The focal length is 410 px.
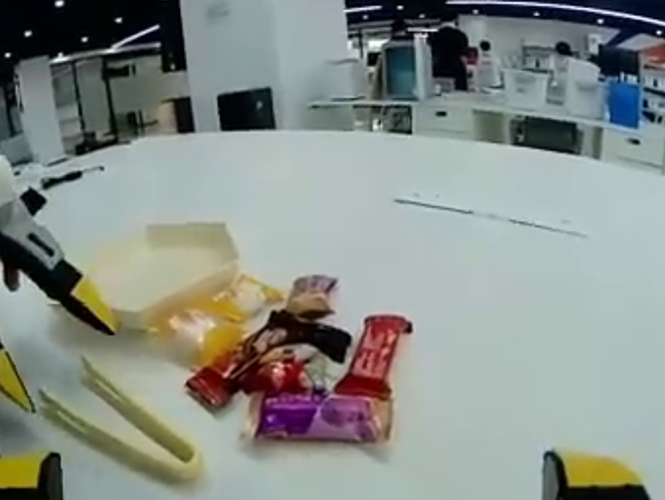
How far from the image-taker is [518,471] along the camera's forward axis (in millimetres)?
188

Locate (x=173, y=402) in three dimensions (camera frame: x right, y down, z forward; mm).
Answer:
(-107, 103, 252)

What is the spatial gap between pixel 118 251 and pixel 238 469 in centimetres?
35.4

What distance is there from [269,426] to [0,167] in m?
0.23

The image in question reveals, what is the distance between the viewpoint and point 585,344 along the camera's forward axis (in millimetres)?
282

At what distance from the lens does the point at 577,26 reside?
16.865ft

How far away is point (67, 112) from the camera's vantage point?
533.2cm

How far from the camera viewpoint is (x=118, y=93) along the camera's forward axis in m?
5.56

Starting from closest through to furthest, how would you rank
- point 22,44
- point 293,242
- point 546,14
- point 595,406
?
point 595,406 → point 293,242 → point 22,44 → point 546,14

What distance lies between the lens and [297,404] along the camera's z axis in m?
0.23

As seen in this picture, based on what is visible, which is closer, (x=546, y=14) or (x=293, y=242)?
(x=293, y=242)

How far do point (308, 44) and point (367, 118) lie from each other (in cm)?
80.4

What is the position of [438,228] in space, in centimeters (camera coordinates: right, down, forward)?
(13.5, -2.8, 51.6)

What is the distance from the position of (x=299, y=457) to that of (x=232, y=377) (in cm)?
7.5

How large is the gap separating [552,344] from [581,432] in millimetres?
93

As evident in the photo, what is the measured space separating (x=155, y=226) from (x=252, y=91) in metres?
2.63

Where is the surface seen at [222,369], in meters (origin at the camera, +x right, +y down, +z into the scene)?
(-0.075, 0.081, 0.267)

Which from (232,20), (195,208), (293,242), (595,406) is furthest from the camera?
(232,20)

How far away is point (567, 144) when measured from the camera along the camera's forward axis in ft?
9.21

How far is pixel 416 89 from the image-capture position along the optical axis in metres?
2.42

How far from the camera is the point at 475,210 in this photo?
1.854 ft

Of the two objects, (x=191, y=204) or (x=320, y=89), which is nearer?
(x=191, y=204)

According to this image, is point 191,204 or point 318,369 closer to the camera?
point 318,369
